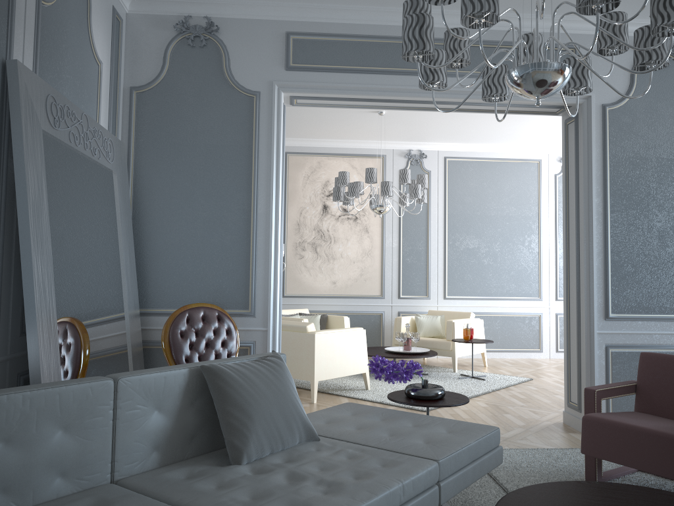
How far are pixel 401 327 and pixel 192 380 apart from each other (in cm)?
488

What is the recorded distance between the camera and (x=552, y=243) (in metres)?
7.60

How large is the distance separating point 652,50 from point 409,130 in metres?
4.81

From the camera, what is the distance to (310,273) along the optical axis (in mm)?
7353

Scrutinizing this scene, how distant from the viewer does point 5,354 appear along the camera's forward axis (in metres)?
2.25

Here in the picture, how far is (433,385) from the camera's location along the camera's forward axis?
3003 mm

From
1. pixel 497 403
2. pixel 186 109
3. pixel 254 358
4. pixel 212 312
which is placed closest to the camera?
pixel 254 358

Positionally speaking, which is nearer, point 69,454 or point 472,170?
point 69,454

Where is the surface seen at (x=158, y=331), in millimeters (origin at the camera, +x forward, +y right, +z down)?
(3631, -1108, 549)

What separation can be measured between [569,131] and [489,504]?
105 inches

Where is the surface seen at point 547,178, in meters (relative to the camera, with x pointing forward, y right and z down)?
(7.65, 2.77, -0.84)

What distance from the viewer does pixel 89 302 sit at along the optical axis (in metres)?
2.75

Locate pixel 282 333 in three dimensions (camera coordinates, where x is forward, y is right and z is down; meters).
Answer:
(4.94, -0.46, 0.76)

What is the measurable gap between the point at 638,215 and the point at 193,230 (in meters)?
2.93

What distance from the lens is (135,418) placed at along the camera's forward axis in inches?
72.3

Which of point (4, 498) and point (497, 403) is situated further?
point (497, 403)

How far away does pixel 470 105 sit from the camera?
13.0 ft

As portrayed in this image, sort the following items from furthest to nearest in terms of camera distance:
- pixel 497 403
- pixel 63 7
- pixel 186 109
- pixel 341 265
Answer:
pixel 341 265, pixel 497 403, pixel 186 109, pixel 63 7

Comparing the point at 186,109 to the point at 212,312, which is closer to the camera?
the point at 212,312

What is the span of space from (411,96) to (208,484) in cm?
284

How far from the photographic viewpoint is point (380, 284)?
741cm

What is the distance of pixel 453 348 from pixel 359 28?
3666 mm

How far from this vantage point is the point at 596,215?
388 cm
